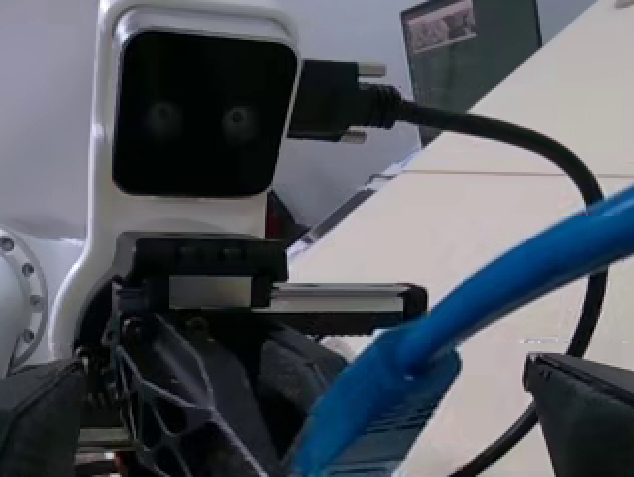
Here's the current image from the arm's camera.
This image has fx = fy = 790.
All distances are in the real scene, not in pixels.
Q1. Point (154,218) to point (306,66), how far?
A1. 2.0 inches

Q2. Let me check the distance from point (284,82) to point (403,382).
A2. 4.0 inches

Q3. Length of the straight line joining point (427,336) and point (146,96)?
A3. 4.2 inches

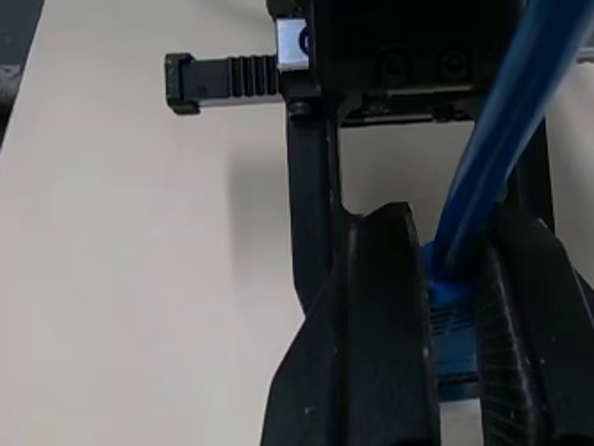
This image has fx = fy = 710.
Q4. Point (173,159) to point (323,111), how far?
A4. 3.1 inches

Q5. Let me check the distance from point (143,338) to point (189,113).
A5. 2.1 inches

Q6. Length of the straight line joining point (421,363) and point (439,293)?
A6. 0.9 inches

